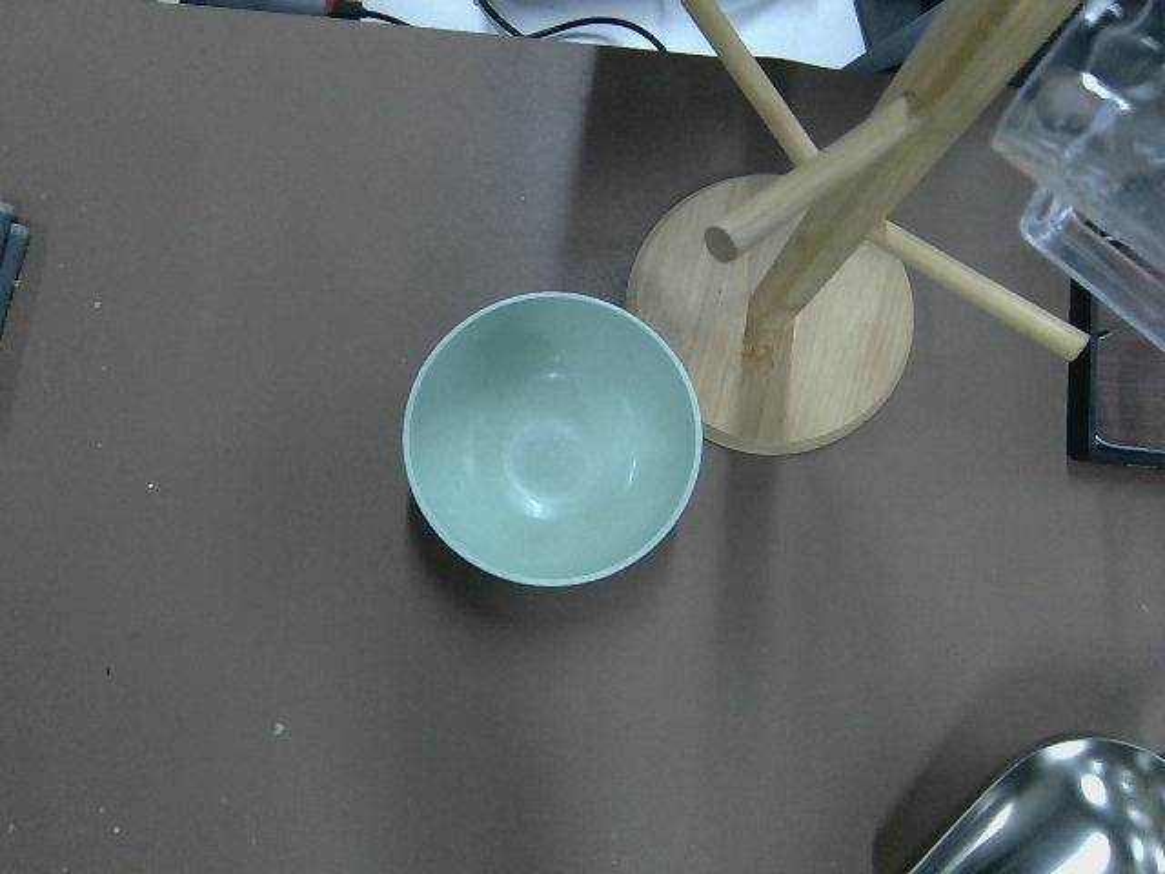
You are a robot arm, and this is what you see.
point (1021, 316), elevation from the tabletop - 16.1 cm
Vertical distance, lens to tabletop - 42.9 cm
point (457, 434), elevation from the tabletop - 2.7 cm
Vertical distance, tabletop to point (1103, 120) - 27.9 cm
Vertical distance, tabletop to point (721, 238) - 24.9 cm
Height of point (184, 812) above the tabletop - 0.0 cm
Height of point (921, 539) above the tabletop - 0.0 cm
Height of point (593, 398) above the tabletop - 1.8 cm
